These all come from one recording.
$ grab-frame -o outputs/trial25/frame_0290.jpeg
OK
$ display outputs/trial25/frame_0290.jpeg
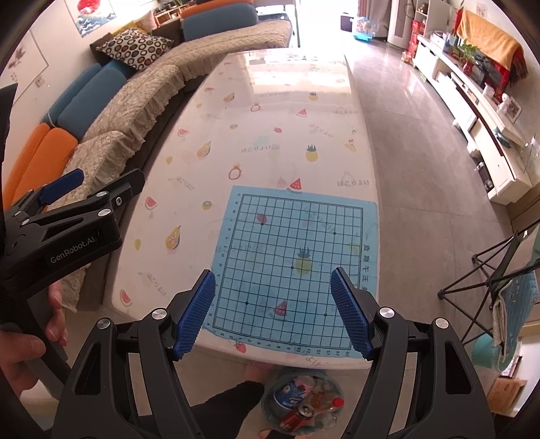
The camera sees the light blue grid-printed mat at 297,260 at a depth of 427mm.
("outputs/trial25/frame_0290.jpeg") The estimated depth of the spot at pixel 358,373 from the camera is 642mm.
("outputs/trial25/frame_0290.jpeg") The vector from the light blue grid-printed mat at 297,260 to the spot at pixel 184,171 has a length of 413mm.
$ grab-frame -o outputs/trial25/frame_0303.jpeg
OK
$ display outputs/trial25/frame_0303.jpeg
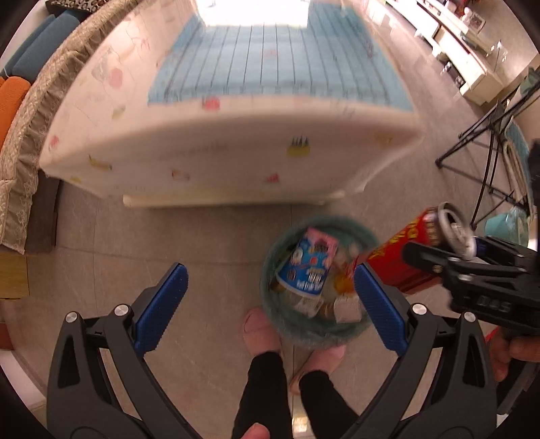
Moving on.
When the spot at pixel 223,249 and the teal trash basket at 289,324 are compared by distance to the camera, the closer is the teal trash basket at 289,324.
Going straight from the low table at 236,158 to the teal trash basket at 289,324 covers 310mm.
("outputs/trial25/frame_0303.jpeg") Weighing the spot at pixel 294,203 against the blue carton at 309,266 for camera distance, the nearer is the blue carton at 309,266.
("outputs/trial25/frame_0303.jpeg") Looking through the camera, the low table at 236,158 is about 286mm away.
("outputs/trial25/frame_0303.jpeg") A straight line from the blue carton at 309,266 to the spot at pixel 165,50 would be 452mm long.
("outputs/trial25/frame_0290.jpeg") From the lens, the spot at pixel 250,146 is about 568mm away.
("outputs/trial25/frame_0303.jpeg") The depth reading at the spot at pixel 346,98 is 209mm.
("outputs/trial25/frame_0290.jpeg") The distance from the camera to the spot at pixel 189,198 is 525mm.
